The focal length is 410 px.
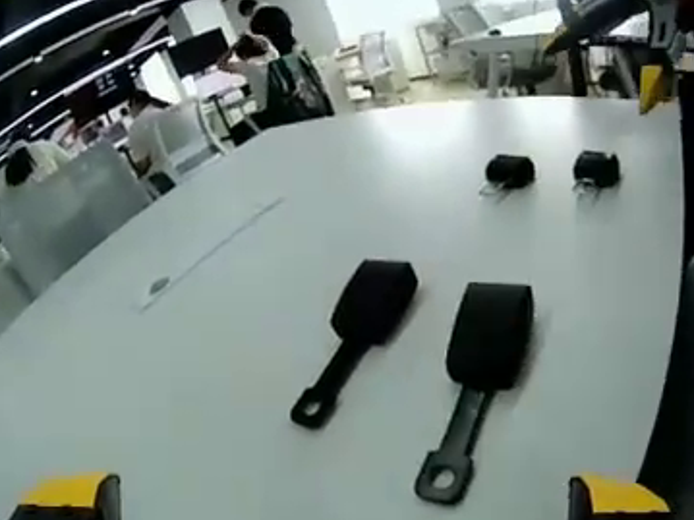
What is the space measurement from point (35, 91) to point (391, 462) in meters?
6.759

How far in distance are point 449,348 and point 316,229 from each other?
278 millimetres

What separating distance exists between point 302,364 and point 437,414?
0.393 ft

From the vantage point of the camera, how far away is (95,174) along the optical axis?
1013 millimetres

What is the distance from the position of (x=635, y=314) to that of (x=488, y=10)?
10.260 ft

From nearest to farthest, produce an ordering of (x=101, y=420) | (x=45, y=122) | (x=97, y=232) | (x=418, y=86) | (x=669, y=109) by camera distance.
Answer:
1. (x=101, y=420)
2. (x=669, y=109)
3. (x=97, y=232)
4. (x=418, y=86)
5. (x=45, y=122)

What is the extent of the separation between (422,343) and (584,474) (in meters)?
0.148

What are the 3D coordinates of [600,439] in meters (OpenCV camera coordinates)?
(0.139, 0.096, 0.176)

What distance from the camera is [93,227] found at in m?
0.977

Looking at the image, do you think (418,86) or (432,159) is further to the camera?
(418,86)

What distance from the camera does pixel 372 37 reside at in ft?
12.215

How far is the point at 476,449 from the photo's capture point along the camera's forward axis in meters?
0.205

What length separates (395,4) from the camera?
152.45 inches

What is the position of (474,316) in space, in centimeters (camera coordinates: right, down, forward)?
(8.2, 3.6, 25.3)

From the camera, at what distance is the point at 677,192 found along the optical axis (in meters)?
0.304

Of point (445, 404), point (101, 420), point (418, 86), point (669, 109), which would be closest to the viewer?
point (445, 404)

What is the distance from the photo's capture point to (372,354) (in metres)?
0.294

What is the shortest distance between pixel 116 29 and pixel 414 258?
6.155m

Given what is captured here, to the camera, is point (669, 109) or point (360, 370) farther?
point (669, 109)

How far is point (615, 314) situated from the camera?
9.32 inches

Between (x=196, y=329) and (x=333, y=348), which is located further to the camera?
(x=196, y=329)

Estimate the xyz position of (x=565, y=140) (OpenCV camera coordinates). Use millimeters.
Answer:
(285, -159, 465)

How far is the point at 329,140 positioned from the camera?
796mm
